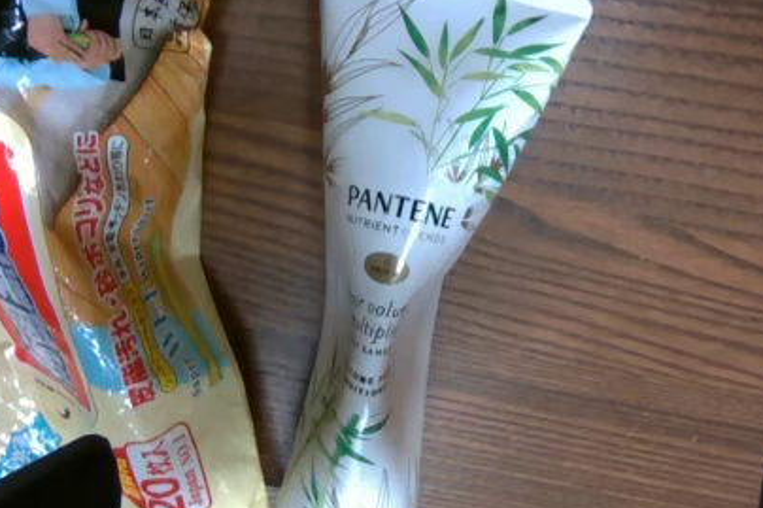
### Were the tube seen at <450, 34> and the packet seen at <17, 44> swapped, would the camera then see the packet seen at <17, 44> to the left or right of the tube seen at <450, 34>?
Right.

### Going to the tube seen at <450, 34> after the packet seen at <17, 44>, would the gripper head left or right?
Right.

